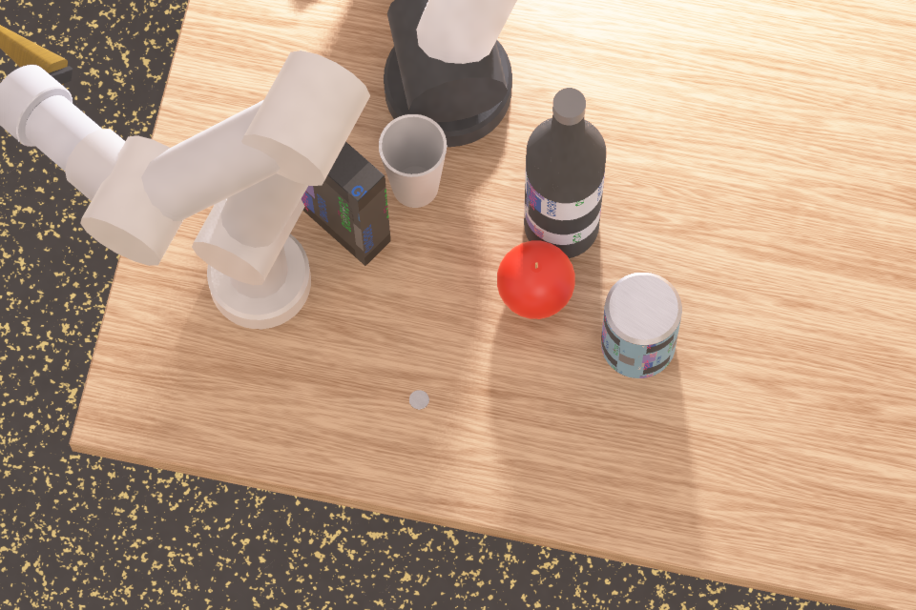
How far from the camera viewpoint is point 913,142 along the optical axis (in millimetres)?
2899

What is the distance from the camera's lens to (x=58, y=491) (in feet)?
11.910

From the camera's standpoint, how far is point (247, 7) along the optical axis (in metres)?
2.958

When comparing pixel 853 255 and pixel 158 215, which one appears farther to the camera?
pixel 853 255

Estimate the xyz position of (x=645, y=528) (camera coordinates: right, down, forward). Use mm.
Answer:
(182, 217, 2765)

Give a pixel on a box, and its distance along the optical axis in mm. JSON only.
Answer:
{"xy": [352, 205], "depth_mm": 2720}

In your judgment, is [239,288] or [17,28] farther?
[17,28]

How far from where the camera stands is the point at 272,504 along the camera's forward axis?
11.880 ft

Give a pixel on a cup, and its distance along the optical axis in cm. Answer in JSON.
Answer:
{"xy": [413, 158], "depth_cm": 287.7}

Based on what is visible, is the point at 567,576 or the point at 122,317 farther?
the point at 567,576

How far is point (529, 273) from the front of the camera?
2.780 meters

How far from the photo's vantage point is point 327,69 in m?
2.350

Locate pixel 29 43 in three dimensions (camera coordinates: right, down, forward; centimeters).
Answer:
(-38.8, -23.7, 258.4)

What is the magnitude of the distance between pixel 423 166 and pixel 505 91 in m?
0.126

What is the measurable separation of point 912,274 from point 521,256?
0.397 m

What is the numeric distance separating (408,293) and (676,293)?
0.283 meters

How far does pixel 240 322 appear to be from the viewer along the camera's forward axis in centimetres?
282.5

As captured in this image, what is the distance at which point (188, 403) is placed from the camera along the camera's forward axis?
110.75 inches

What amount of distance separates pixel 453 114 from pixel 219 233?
31.0 cm
